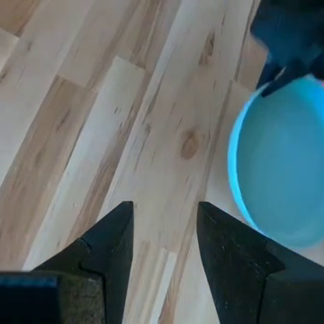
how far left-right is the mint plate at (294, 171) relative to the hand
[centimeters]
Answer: right by 17.2cm
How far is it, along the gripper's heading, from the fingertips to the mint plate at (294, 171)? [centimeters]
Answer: 23.1cm
